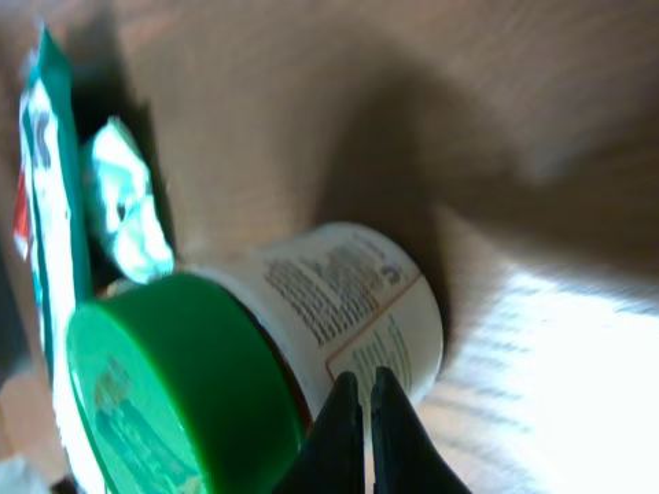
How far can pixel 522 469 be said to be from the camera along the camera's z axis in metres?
0.13

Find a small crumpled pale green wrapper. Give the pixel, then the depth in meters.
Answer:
[126, 192], 0.228 meters

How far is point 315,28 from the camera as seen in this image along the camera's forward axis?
0.471ft

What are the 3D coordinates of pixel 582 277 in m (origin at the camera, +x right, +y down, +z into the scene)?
(0.062, 0.008, 0.106)

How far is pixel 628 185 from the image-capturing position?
95 mm

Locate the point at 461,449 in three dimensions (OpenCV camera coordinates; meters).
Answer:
(0.044, 0.067, 0.144)

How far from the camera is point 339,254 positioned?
127 millimetres

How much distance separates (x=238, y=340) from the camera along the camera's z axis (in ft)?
0.31

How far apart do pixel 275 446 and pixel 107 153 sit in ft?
0.60

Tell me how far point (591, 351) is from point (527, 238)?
0.03 m

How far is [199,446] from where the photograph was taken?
84mm

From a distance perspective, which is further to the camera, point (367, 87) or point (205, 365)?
point (367, 87)

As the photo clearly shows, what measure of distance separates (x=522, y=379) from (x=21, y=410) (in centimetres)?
80.7

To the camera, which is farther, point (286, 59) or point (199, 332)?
point (286, 59)

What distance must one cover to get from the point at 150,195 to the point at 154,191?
0.01 m

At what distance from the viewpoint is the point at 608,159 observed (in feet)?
0.32

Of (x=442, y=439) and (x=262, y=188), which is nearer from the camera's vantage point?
(x=442, y=439)

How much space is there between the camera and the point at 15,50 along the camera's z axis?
333 millimetres
